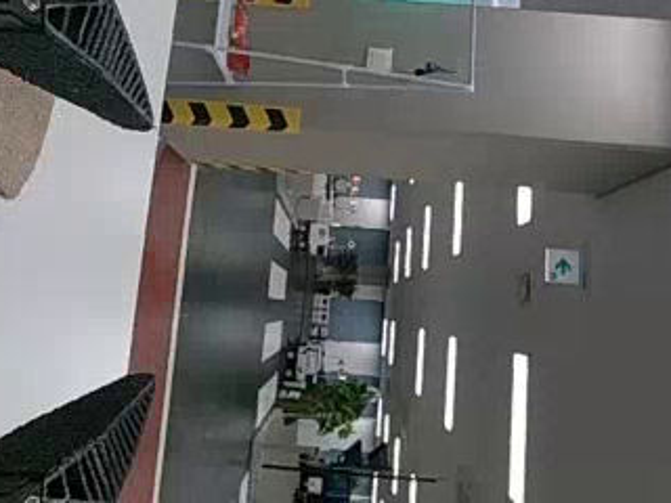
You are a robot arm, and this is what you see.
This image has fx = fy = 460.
**Question:** Need depth of the spot at pixel column 382, row 378 from the camera.
[a] 35.59 m
[b] 10.44 m
[c] 19.28 m
[d] 65.71 m
**Answer:** b

**Question:** how far away is the spot at pixel column 292, row 32 from the camera in this shot
[a] 1.54 m
[b] 1.04 m
[c] 2.27 m
**Answer:** c

**Question:** Which is farther from the spot the photo was taken from, the spot at pixel column 57, row 124 or the spot at pixel column 653, row 478?
[a] the spot at pixel column 57, row 124
[b] the spot at pixel column 653, row 478
**Answer:** b

**Question:** how far away is the spot at pixel column 648, row 181 from the camera in this shot
[a] 1.55 m
[b] 2.51 m
**Answer:** b

